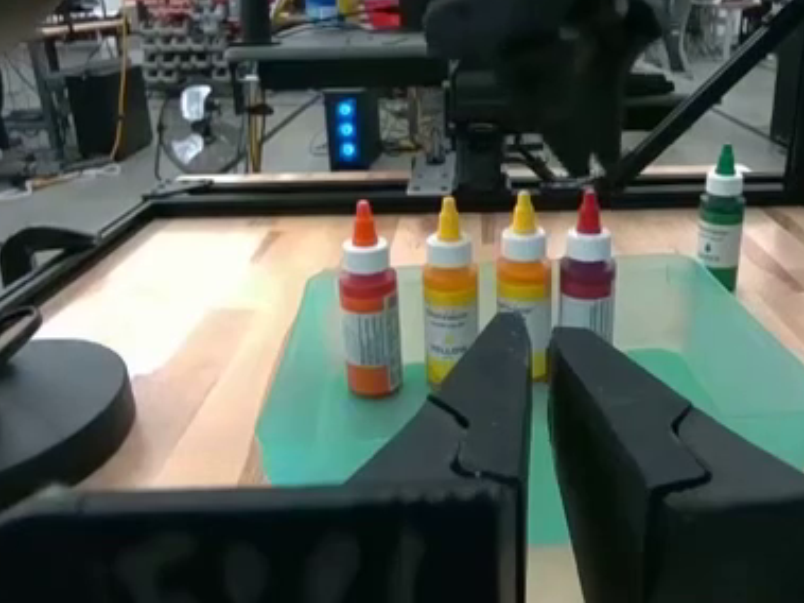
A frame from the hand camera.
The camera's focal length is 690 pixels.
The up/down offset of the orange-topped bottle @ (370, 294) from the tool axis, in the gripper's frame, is 12.7 centimeters down.
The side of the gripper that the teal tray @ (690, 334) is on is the right.
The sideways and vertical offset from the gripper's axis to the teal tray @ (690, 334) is 13.5 centimeters right and 17.8 centimeters down.
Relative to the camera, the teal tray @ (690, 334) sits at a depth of 47.9 centimeters.
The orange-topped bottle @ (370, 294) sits 32.2 centimeters from the gripper's fingertips.
